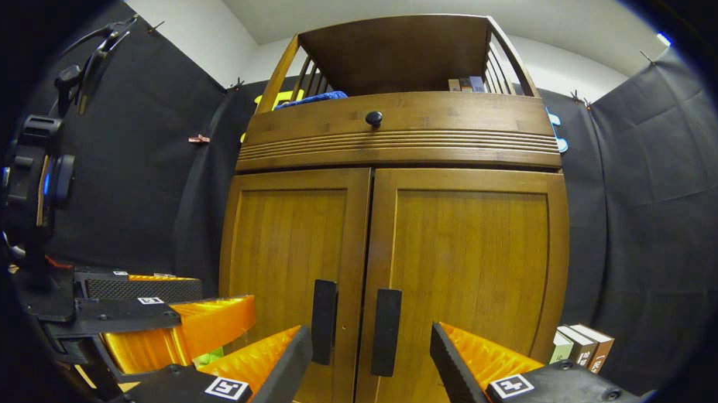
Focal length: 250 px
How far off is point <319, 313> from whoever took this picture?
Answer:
28.7 centimetres
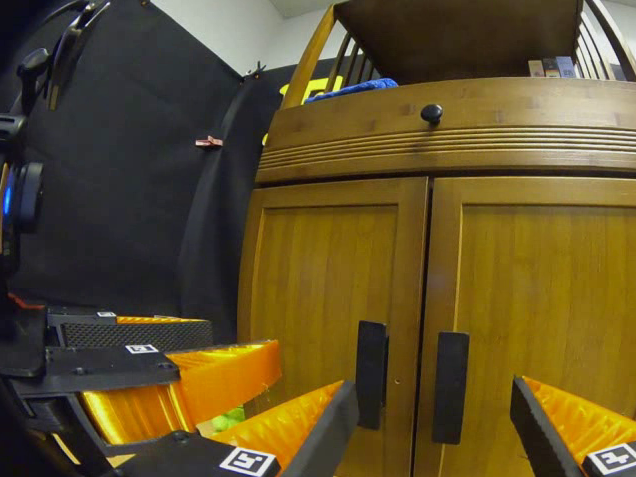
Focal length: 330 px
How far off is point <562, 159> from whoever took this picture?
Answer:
24.6 centimetres
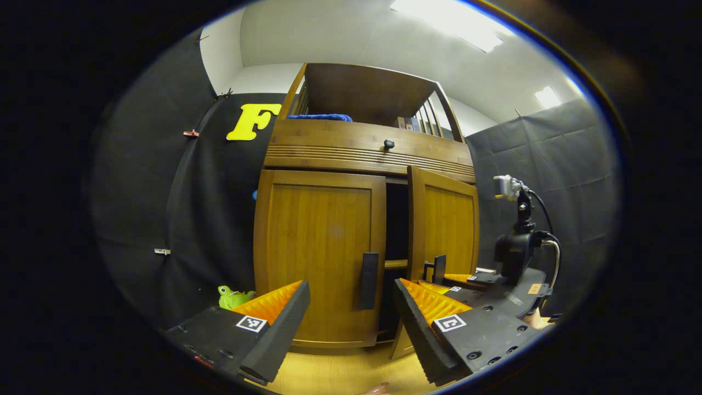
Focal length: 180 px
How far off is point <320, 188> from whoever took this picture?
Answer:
36.1 centimetres
